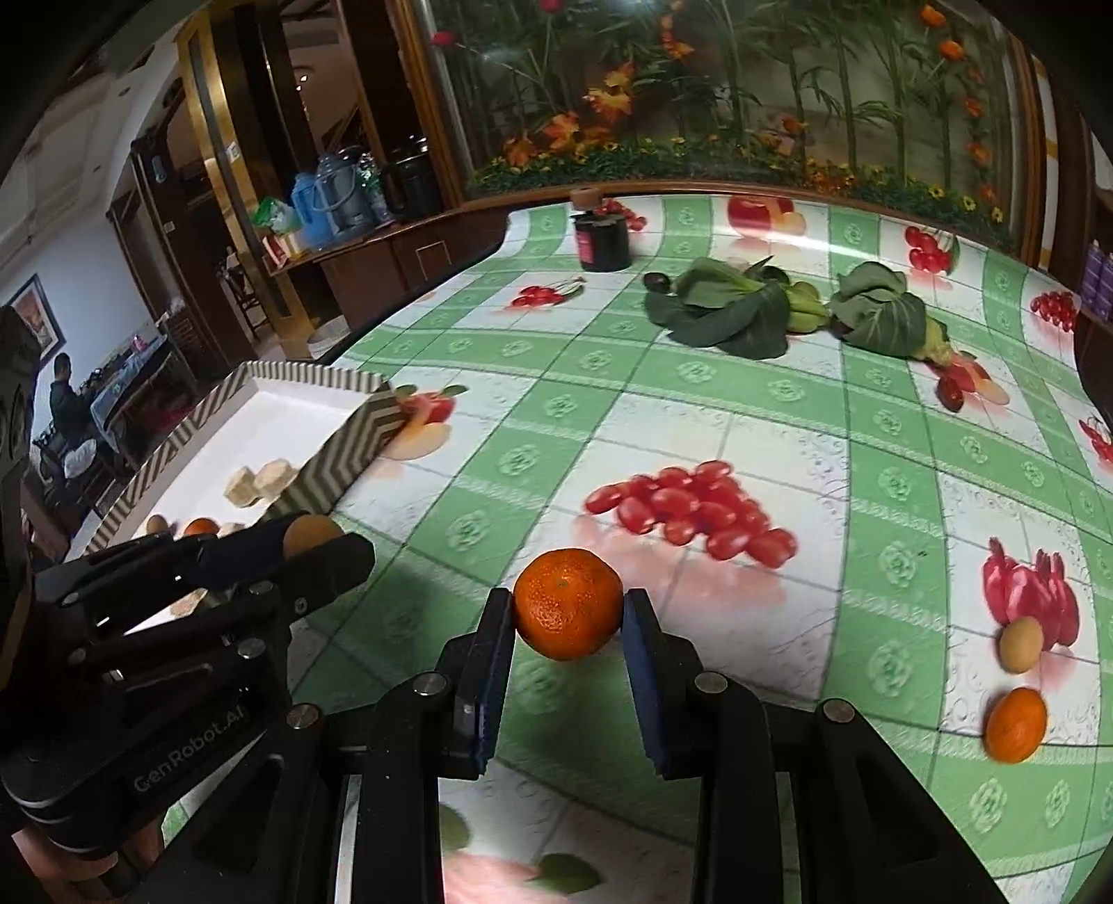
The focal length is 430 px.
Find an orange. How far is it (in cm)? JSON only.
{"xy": [565, 594], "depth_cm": 11.5}
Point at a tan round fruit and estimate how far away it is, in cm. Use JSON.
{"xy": [307, 532], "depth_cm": 13.7}
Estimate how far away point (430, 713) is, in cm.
7.1
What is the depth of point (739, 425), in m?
0.22
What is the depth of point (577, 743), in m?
0.13
